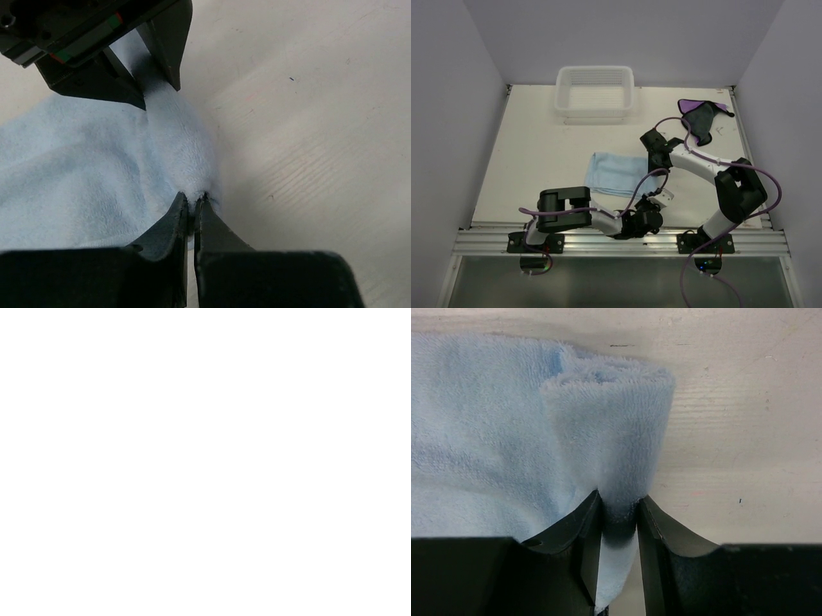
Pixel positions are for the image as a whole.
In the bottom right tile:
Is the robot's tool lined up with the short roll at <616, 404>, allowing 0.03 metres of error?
no
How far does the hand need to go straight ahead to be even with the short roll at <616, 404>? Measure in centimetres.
about 2.1 centimetres
